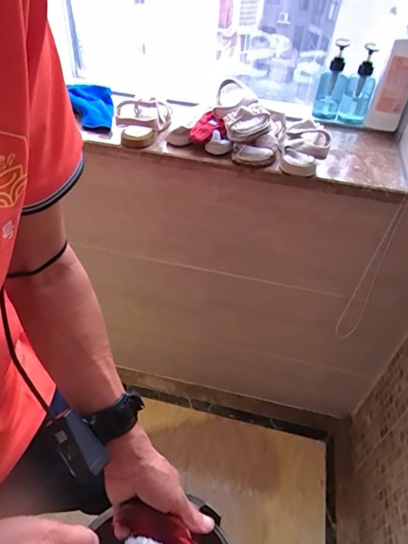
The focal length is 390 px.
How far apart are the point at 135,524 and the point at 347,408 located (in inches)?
37.65

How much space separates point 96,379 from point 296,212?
0.529 metres

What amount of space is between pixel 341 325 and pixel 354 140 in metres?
0.432

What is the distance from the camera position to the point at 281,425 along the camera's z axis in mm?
1242

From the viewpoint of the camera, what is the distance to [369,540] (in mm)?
940

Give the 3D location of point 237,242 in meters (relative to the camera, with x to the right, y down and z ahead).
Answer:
(0.075, -0.067, 0.890)

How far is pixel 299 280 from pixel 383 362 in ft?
1.089

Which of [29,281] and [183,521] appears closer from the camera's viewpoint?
[29,281]

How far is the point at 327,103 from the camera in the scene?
808mm

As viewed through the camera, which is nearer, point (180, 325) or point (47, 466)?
point (47, 466)

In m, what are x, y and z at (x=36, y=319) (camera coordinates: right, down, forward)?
(-0.167, 0.048, 0.389)

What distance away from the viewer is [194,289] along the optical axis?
3.355 feet

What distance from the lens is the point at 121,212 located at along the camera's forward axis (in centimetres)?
87.8

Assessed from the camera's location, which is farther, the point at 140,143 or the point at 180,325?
the point at 180,325

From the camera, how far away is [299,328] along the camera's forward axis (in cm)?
102.2

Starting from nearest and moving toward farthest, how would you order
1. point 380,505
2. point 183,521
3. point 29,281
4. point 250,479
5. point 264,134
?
point 29,281 → point 183,521 → point 264,134 → point 380,505 → point 250,479

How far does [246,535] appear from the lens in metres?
1.001

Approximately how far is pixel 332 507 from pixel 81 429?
0.940 metres

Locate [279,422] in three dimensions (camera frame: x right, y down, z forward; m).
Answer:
(0.238, 0.479, 1.241)

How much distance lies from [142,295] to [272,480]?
63.0cm

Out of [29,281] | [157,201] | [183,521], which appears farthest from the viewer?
[157,201]

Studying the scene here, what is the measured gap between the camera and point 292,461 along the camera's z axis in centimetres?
112.5

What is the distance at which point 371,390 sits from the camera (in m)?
1.123
